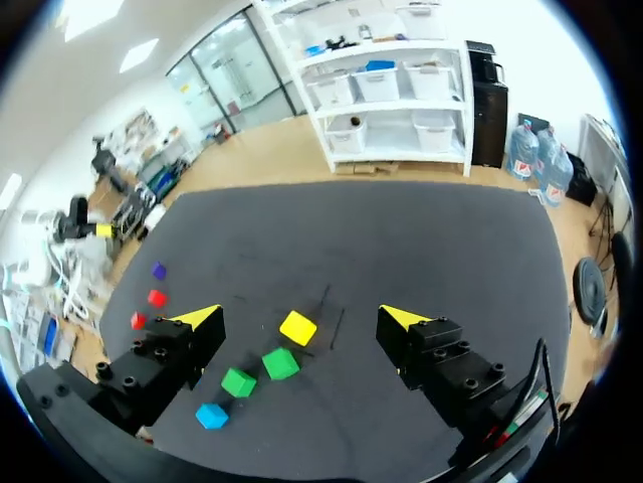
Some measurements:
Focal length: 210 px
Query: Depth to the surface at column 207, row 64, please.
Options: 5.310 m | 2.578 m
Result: 2.578 m
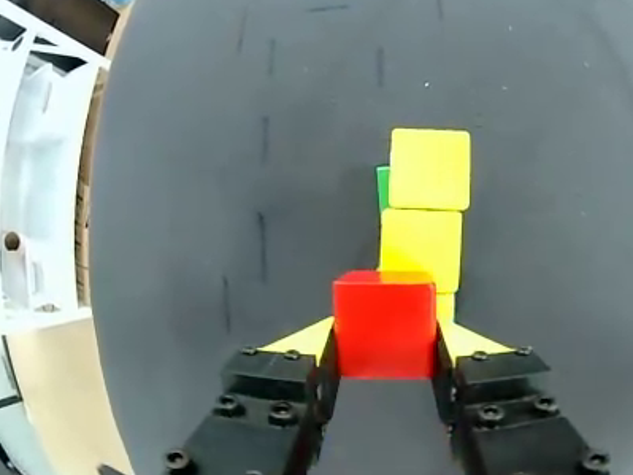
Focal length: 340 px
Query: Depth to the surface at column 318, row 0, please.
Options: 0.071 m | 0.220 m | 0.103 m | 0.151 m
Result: 0.220 m
